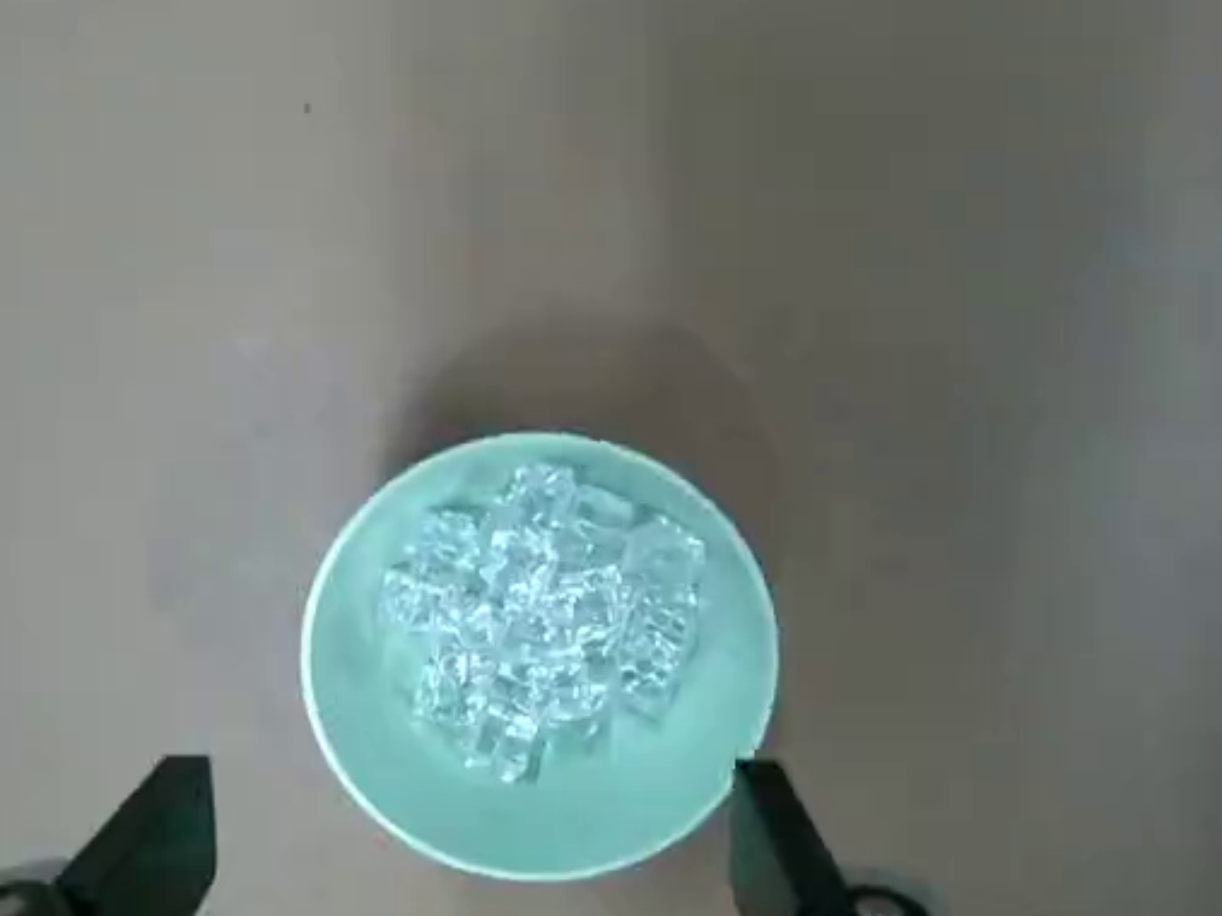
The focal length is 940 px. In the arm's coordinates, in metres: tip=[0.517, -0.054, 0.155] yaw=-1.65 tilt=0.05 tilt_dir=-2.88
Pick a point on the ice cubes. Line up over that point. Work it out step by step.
Ice cubes: pixel (541, 608)
Spot straight below the gripper: (500, 562)
Gap right in the picture ≈ 0.012 m
Gap up in the picture ≈ -0.015 m
Picture right, in the arm's axes = (cos(yaw), sin(yaw)) = (cos(-1.65), sin(-1.65)) = (-0.079, -0.997)
Picture up, in the arm's axes = (-sin(yaw), cos(yaw)) = (0.997, -0.079)
Move = gap right * picture right + gap up * picture up = 0.012 * (-0.079, -0.997) + (-0.015) * (0.997, -0.079) = (-0.016, -0.011) m
New position = tip + move = (0.517, -0.054) + (-0.016, -0.011) = (0.501, -0.065) m
Length of the move = sqrt((-0.016)^2 + (-0.011)^2) = 0.019 m
Lined up before moving (within 0.02 m)? 0.019 < 0.02, so yes
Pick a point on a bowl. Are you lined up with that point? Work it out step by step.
Bowl: pixel (319, 724)
Spot straight below the gripper: (500, 562)
Gap right in the picture ≈ -0.052 m
Gap up in the picture ≈ -0.040 m
Picture right, in the arm's axes = (cos(yaw), sin(yaw)) = (cos(-1.65), sin(-1.65)) = (-0.079, -0.997)
Picture up, in the arm's axes = (-sin(yaw), cos(yaw)) = (0.997, -0.079)
Move = gap right * picture right + gap up * picture up = -0.052 * (-0.079, -0.997) + (-0.040) * (0.997, -0.079) = (-0.036, 0.055) m
New position = tip + move = (0.517, -0.054) + (-0.036, 0.055) = (0.481, 0.001) m
Length of the move = sqrt((-0.036)^2 + 0.055^2) = 0.066 m
Lined up (within 0.02 m)? 0.066 >= 0.02, so no
